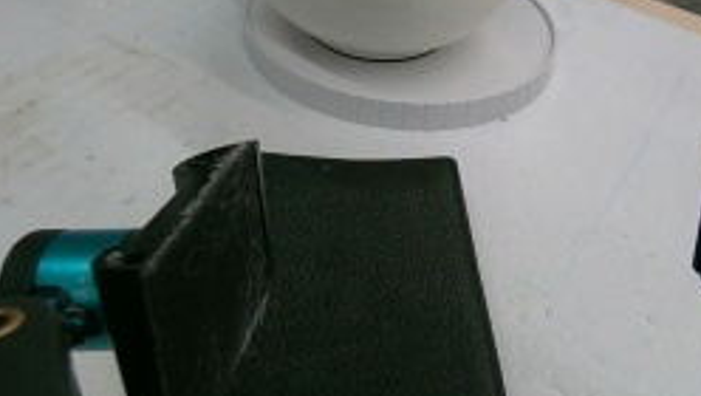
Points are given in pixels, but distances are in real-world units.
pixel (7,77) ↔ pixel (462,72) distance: 20.8cm
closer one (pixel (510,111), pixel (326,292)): pixel (326,292)
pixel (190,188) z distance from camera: 9.3cm
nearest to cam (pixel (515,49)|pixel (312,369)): pixel (312,369)
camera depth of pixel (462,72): 29.7cm
